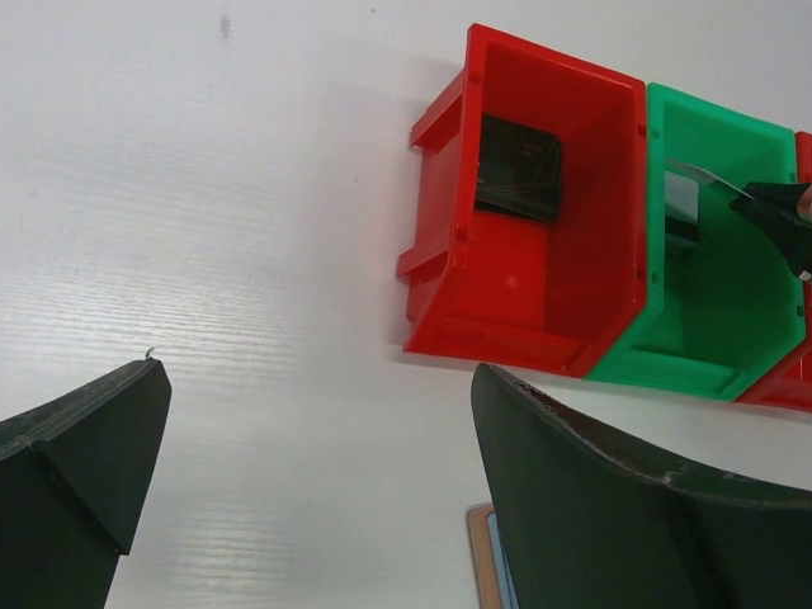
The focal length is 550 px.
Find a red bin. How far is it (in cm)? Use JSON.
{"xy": [527, 286], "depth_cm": 37.0}
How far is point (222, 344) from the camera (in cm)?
31.1
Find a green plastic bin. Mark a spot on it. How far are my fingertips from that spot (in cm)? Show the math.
Where the fingertips would meet: at (317, 372), depth ≈ 14.9 cm
Green plastic bin: at (717, 326), depth ≈ 38.0 cm
Forward = object depth - fingertip depth = 38.0 - 14.9 = 23.1 cm
Right of the fingertips ≈ 27.1 cm
Down from the fingertips ≈ -0.6 cm
Distance = √(forward² + right² + down²) = √(23.1² + 27.1² + (-0.6)²) = 35.6 cm
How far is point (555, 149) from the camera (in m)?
0.373
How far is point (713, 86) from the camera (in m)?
0.456
